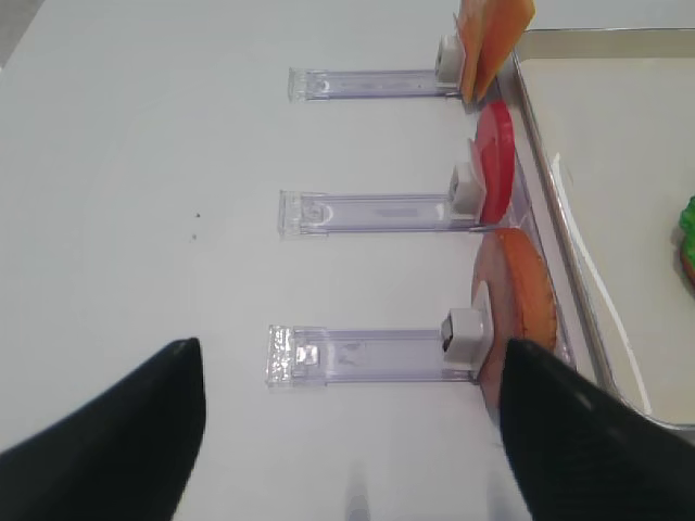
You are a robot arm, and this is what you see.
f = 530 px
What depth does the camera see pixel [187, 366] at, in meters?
roughly 0.107 m
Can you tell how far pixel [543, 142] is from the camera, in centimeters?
roughly 44.1 cm
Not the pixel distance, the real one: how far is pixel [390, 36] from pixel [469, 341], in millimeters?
roughly 352 mm
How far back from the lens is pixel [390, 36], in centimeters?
roughly 53.2 cm
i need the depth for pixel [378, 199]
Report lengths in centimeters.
roughly 40.9 cm
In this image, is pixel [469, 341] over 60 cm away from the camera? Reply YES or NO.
NO
